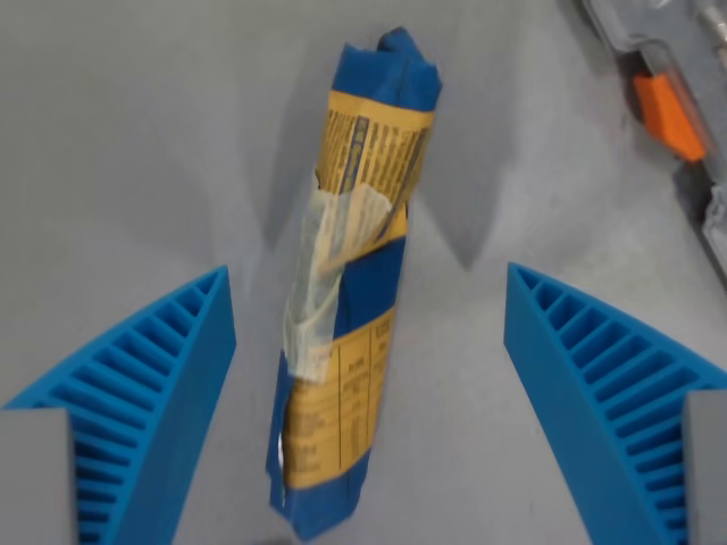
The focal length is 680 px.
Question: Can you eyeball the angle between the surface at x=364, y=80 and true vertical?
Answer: 48°

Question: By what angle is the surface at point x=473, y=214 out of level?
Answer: 0°

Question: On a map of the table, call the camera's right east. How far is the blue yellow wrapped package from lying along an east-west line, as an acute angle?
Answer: 81°

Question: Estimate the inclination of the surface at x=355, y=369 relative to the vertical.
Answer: 40°

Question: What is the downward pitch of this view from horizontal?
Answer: 70°

